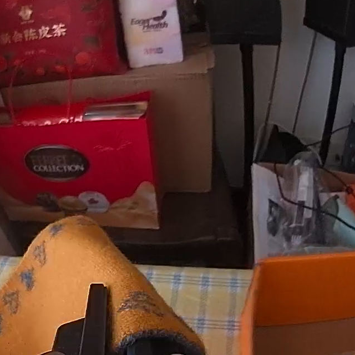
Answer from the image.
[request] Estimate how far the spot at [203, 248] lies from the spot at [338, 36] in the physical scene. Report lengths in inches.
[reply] 20.4in
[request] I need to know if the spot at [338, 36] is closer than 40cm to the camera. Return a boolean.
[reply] false
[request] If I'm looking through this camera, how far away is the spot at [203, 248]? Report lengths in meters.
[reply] 0.610m
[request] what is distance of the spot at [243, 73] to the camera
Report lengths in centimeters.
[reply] 70.6cm
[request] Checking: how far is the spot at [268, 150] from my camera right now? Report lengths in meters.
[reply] 0.885m
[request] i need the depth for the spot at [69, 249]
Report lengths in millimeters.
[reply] 148mm
